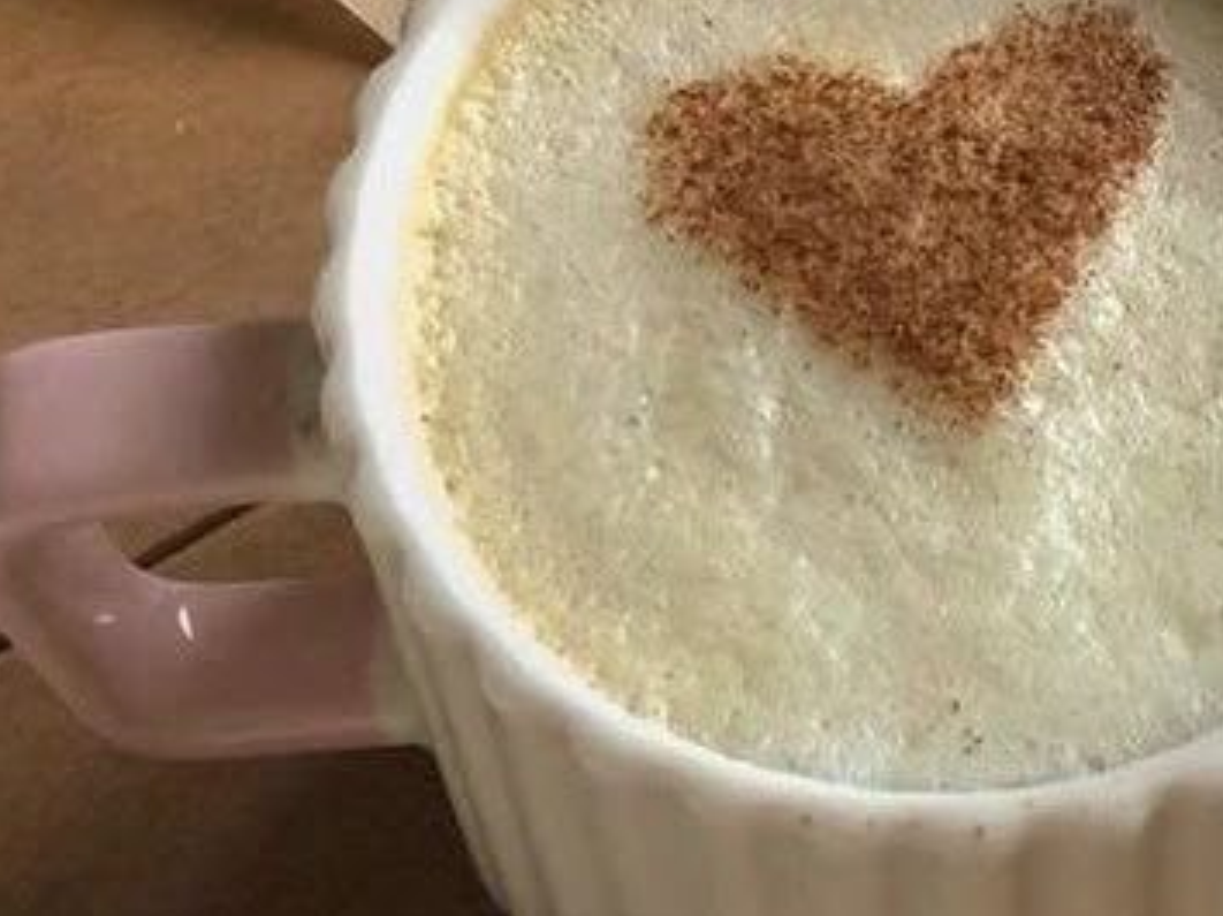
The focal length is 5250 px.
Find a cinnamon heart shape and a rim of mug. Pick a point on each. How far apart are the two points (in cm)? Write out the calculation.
Cinnamon heart shape: at (917, 188), depth: about 37.7 cm
Rim of mug: at (844, 803), depth: about 34.9 cm
Difference in the image plane: about 4.1 cm
Depth difference = 37.7 - 34.9 = 2.8 cm
Straight-line distance = sqrt(difference in the image plane^2 + depth difference^2) = sqrt(4.1^2 + 2.8^2) = 5.0 cm
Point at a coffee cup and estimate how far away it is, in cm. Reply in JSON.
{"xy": [720, 845], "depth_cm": 35.5}
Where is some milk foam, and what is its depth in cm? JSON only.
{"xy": [872, 496], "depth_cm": 36.3}
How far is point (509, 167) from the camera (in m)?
0.380
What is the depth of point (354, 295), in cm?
36.6
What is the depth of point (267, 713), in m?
0.386
